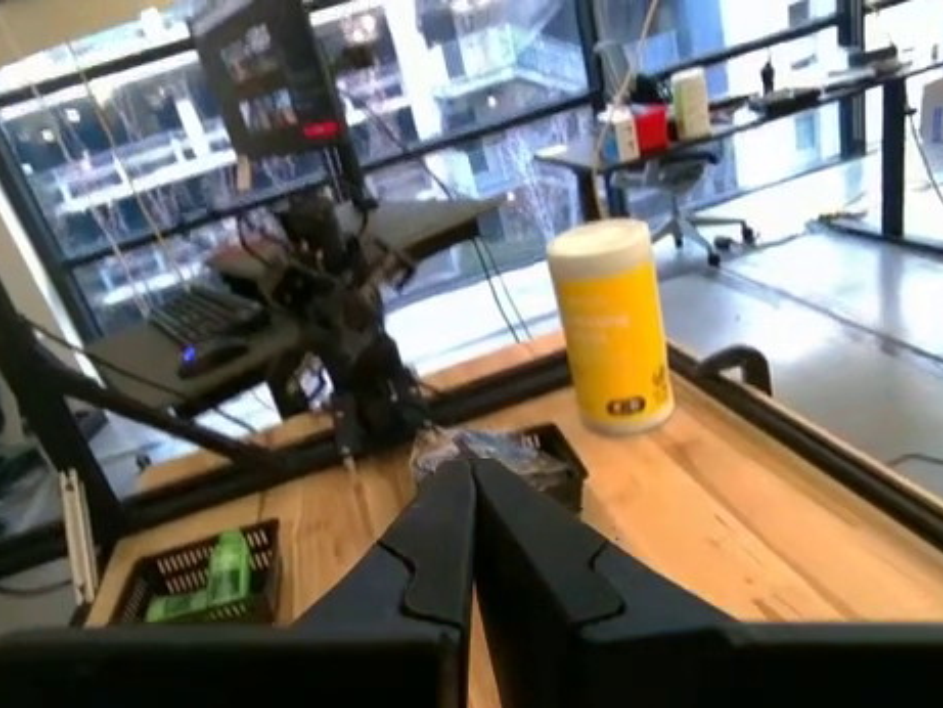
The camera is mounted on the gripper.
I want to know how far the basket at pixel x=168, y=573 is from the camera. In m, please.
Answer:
approximately 0.679 meters
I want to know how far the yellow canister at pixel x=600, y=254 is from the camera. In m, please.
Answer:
approximately 0.646 meters
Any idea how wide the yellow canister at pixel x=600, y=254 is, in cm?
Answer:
approximately 9.9 centimeters
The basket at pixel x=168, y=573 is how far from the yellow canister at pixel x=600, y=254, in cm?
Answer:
approximately 54.1 centimeters
